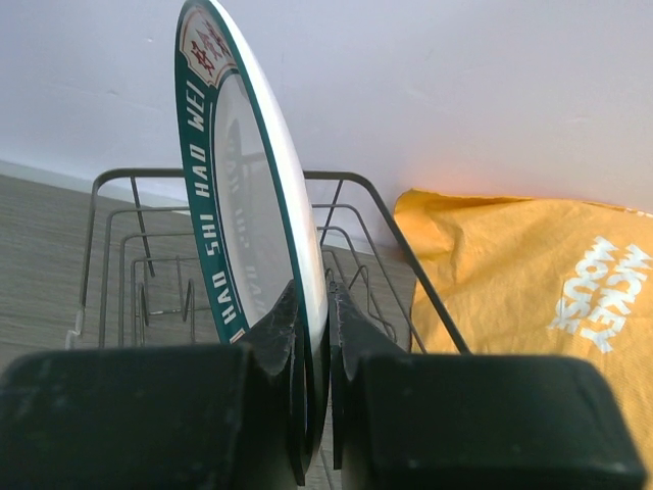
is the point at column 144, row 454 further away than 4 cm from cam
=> no
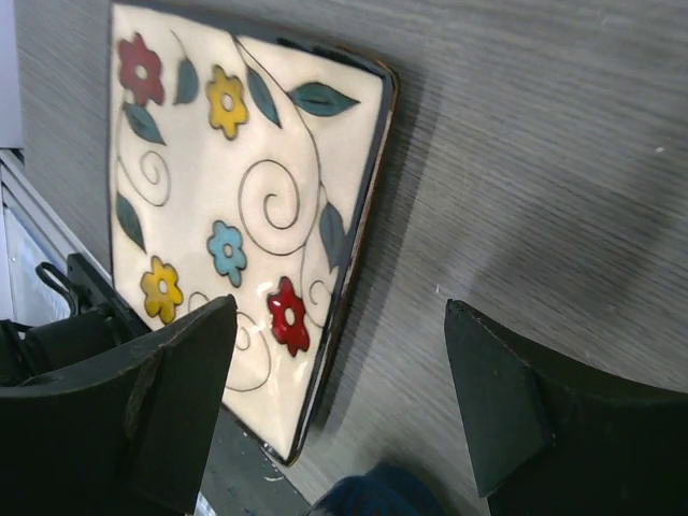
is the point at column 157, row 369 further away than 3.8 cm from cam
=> yes
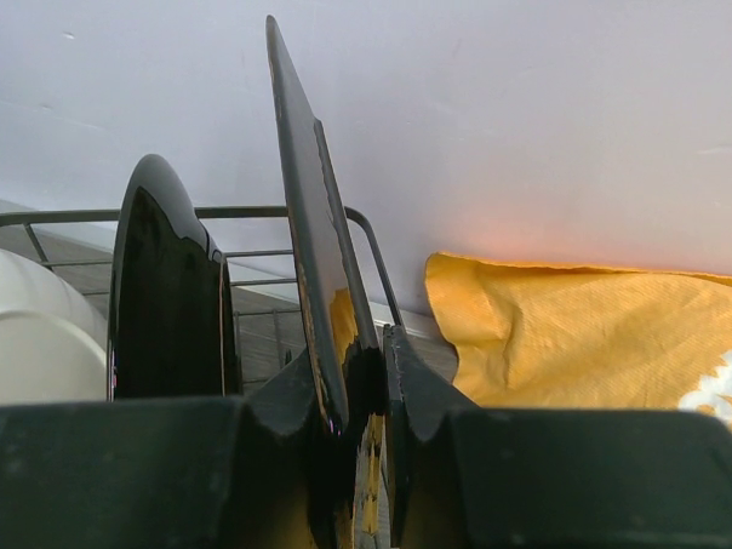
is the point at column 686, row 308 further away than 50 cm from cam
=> no
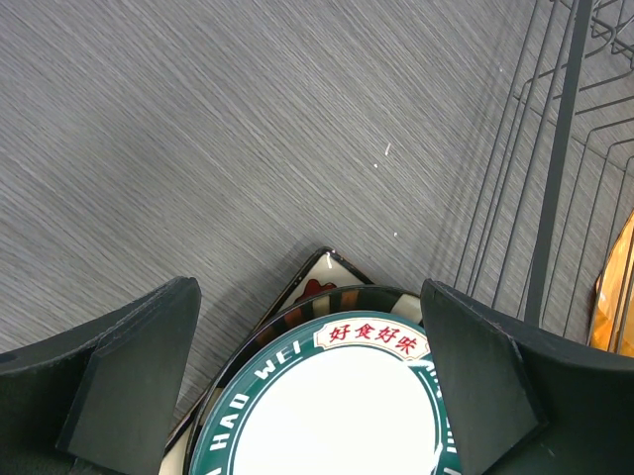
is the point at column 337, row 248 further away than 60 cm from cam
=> no
